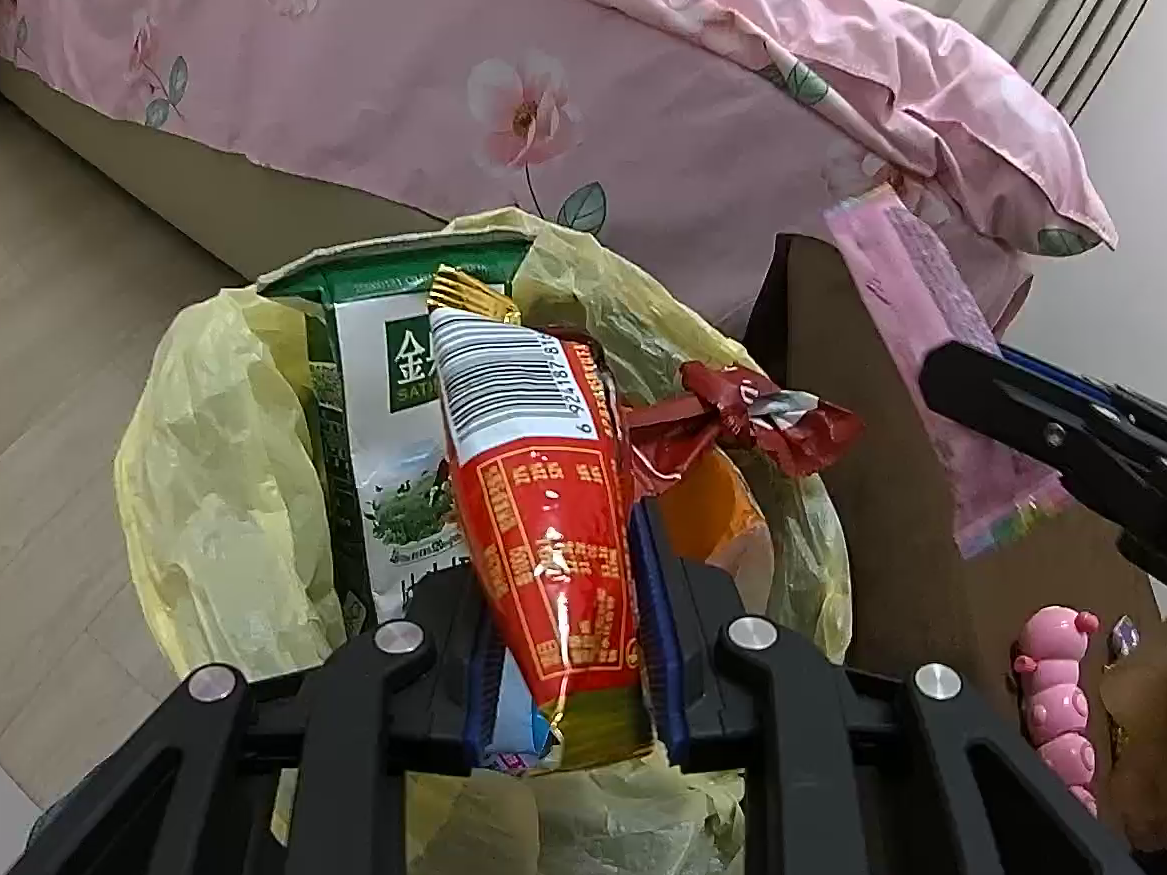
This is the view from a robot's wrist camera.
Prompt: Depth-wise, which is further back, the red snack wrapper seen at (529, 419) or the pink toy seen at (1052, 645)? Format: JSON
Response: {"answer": "pink toy"}

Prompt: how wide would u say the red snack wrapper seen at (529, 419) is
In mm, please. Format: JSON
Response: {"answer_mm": 23}

